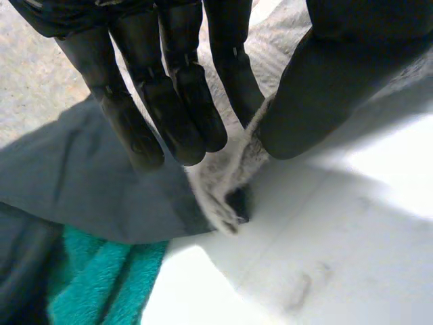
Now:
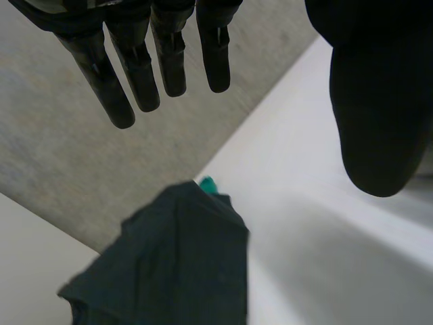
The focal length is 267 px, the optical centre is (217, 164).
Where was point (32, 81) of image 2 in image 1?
out of view
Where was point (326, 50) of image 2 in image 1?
out of view
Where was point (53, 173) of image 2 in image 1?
out of view
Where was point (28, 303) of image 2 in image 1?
out of view
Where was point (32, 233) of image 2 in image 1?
out of view
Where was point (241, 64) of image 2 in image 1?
out of view
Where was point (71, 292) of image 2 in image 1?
out of view
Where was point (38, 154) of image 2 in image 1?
out of view
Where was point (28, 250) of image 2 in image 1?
out of view
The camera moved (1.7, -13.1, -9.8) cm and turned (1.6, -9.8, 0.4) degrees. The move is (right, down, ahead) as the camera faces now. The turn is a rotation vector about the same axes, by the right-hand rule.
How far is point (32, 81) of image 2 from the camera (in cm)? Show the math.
In image 1: out of view, so can't triangulate
Estimated depth ≈ 61.0 cm
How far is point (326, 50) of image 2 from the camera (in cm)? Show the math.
In image 1: out of view, so can't triangulate
Estimated depth ≈ 61.9 cm
